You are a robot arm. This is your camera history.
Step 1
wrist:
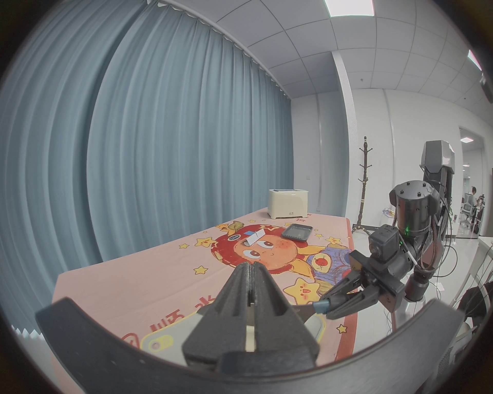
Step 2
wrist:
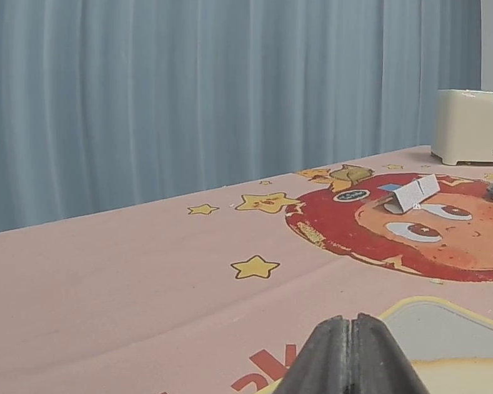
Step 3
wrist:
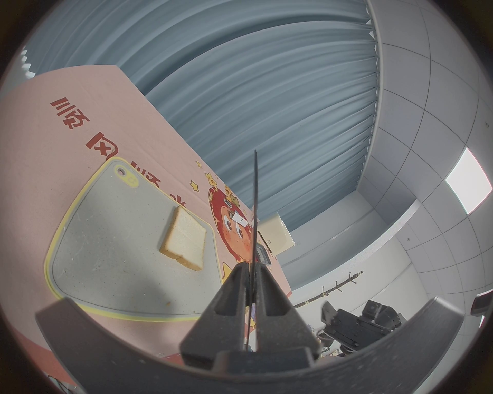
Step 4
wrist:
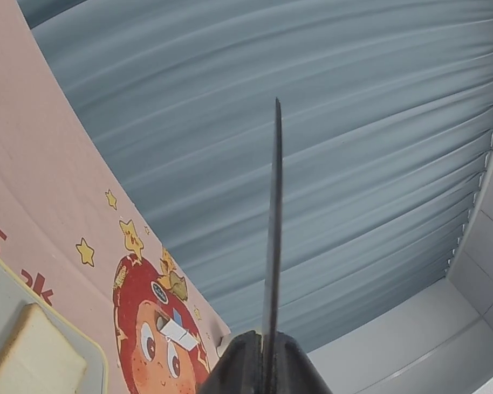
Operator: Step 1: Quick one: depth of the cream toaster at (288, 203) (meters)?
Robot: 0.73
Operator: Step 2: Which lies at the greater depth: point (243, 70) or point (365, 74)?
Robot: point (365, 74)
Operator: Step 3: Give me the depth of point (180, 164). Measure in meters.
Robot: 0.34
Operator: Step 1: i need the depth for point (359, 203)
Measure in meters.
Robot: 1.96
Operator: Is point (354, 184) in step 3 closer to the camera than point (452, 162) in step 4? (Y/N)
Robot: N
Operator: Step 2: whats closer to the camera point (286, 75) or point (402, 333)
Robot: point (402, 333)
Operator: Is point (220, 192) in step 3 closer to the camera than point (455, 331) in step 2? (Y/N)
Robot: N
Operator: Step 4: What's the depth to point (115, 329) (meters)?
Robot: 0.31
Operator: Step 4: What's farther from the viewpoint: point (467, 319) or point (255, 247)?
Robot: point (467, 319)
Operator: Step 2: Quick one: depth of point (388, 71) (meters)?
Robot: 1.44
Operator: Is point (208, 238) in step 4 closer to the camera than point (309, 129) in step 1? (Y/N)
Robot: Y
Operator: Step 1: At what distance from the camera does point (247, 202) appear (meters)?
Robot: 1.68
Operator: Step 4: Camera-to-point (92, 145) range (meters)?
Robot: 0.46
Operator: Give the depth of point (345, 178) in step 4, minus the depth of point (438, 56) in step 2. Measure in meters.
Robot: -0.31
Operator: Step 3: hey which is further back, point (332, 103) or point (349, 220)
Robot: point (349, 220)
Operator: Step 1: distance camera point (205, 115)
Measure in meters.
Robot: 1.08
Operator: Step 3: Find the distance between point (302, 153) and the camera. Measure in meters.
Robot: 1.38
